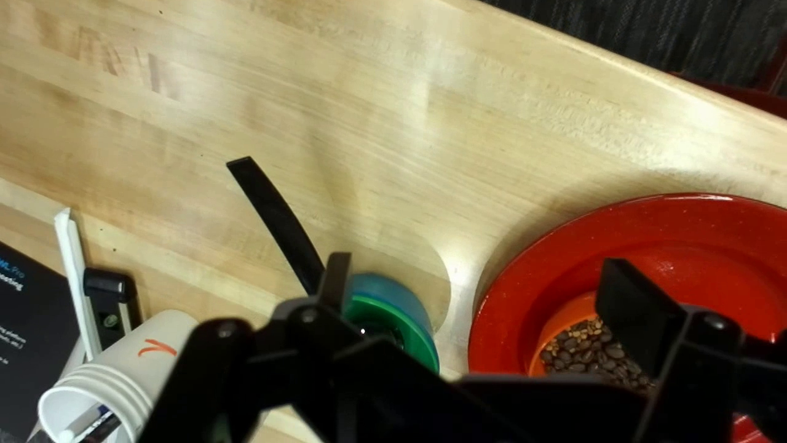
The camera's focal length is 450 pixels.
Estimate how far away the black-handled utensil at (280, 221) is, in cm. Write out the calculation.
Real size: about 1.8 cm
Opposite edges: (268, 229), (294, 213)
Apparent size = sqrt((294 - 268)^2 + (229 - 213)^2) = 31 px
Distance = focal length * real size / apparent size = 450 * 1.8 / 31 = 26.1 cm
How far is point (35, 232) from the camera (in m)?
0.419
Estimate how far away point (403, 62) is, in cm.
29.1
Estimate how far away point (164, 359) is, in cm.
37.2
